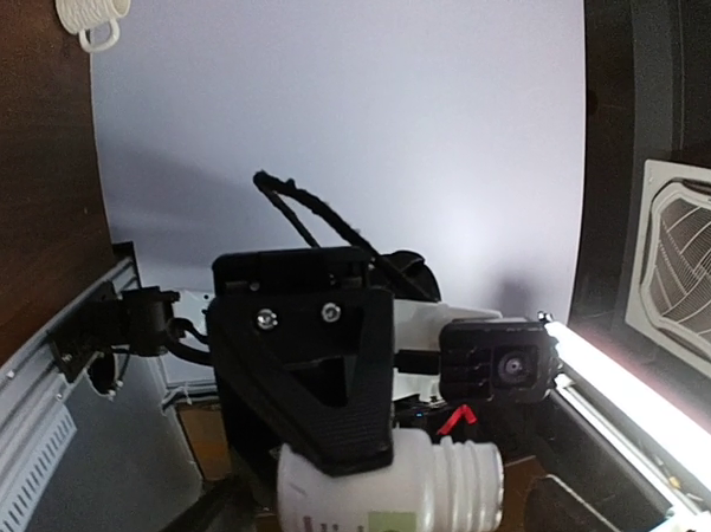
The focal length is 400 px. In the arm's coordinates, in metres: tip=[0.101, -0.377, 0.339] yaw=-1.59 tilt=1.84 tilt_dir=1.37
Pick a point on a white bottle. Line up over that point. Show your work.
White bottle: pixel (440, 490)
Going straight down, the gripper lands: left of the picture
Gap right in the picture ≈ 0.011 m
Gap up in the picture ≈ -0.022 m
Picture right, in the arm's axes = (cos(yaw), sin(yaw)) = (cos(-1.59), sin(-1.59)) = (-0.019, -1.000)
Picture up, in the arm's axes = (-sin(yaw), cos(yaw)) = (1.000, -0.019)
Move = gap right × picture right + gap up × picture up = 0.011 × (-0.019, -1.000) + (-0.022) × (1.000, -0.019) = (-0.022, -0.011) m
New position = tip + move = (0.101, -0.377) + (-0.022, -0.011) = (0.079, -0.388) m
Distance to move = √((-0.022)² + (-0.011)²) = 0.025 m
Lined up already (within 0.02 m)? 0.025 ≥ 0.02, so no
